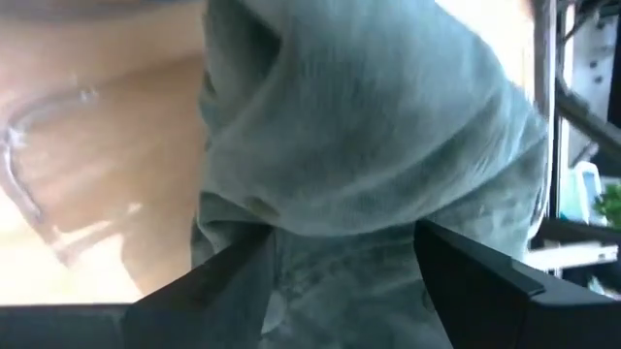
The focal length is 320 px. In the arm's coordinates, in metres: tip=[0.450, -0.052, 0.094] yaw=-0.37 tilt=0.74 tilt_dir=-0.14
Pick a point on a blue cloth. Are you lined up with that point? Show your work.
Blue cloth: at (378, 132)
Where the gripper would land, going straight down: (342, 232)
Error right in the image ≈ -0.007 m (as if seen from straight overhead; perspective puts the point's pixel right of the landing spot)
Error up in the image ≈ 0.036 m
Image right, in the arm's axes = (cos(yaw), sin(yaw)) = (cos(-0.37), sin(-0.37)) = (0.932, -0.362)
Image up, in the arm's axes = (-sin(yaw), cos(yaw)) = (0.362, 0.932)
Move = error right * image right + error up * image up = -0.007 * (0.932, -0.362) + 0.036 * (0.362, 0.932) = (0.007, 0.036) m
New position = tip + move = (0.450, -0.052) + (0.007, 0.036) = (0.457, -0.016) m
Length of the move = sqrt(0.007^2 + 0.036^2) = 0.037 m
Lined up (within 0.02 m)? 0.037 >= 0.02, so no
